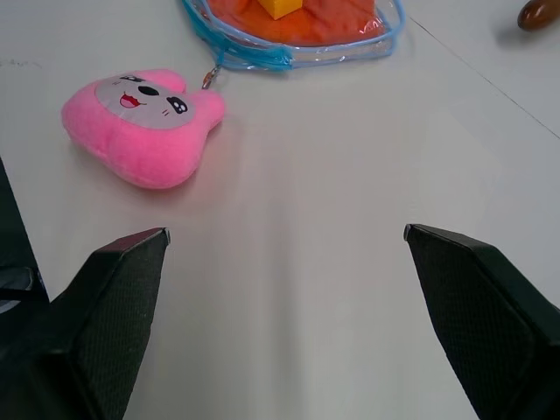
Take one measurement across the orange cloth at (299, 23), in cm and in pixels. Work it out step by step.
True size ≈ 15.0 cm
Endpoints: (227, 23), (381, 23)
Apparent size = 381 − 227 = 154 px
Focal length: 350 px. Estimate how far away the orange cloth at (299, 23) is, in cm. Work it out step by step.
Distance = focal length × true size ÷ apparent size = 350 × 15.0 ÷ 154 = 34.1 cm
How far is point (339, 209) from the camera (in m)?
0.245
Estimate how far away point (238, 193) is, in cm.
25.0
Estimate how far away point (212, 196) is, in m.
0.248
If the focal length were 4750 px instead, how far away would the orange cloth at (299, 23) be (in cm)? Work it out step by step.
Distance = focal length × true size ÷ apparent size = 4750 × 15.0 ÷ 154 = 462.7 cm
